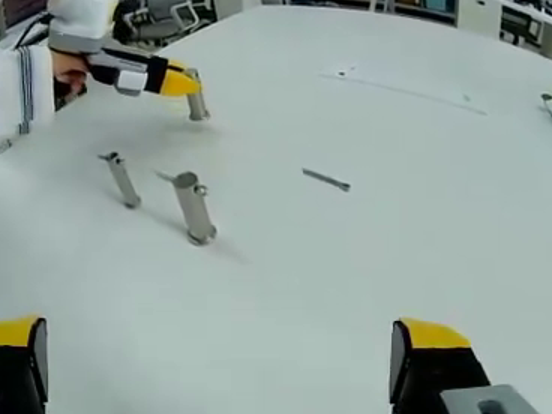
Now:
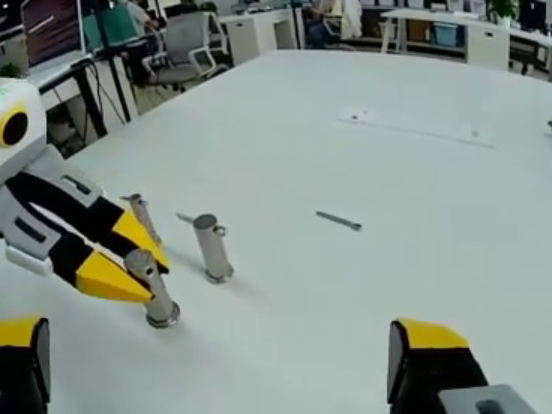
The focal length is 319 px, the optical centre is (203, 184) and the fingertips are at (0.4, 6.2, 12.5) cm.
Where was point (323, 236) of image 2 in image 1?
[309, 195]
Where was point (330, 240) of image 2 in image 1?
[316, 200]
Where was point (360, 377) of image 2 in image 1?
[352, 344]
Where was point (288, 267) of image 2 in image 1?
[273, 227]
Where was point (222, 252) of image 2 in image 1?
[204, 212]
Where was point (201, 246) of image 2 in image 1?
[182, 206]
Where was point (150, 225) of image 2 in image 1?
[129, 184]
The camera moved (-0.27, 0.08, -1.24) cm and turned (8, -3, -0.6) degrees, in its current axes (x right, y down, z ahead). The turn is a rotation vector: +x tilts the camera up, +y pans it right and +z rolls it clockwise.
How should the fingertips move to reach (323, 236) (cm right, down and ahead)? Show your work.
Same point in image 1: (309, 195)
Lens distortion: small
Without the rotation = (309, 195) rotated by (-8, 3, 0.6) degrees = (329, 242)
Shift in x = 329 - 323 = 6 px, too small to triangulate
Estimated depth: about 29.1 cm
Right of the camera: about 11.7 cm
Down from the camera: about 5.1 cm
Offset = (right, down, depth) - fingertips = (11.7, 5.1, 29.1) - (0.4, 6.2, 12.5) = (11.3, -1.1, 16.6) cm
Would closing now pinch that exact spot? no
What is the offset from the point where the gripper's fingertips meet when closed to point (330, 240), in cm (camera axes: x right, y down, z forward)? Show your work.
Same point in image 1: (316, 200)
Lens distortion: small
Without the rotation = (316, 200) rotated by (-8, 3, 0.6) degrees = (337, 247)
Shift in x = 337 - 330 = 7 px, too small to triangulate
Estimated depth: about 28.5 cm
Right of the camera: about 12.2 cm
Down from the camera: about 5.4 cm
Offset = (right, down, depth) - fingertips = (12.2, 5.4, 28.5) - (0.4, 6.2, 12.5) = (11.8, -0.8, 16.0) cm
Would closing now pinch that exact spot? no
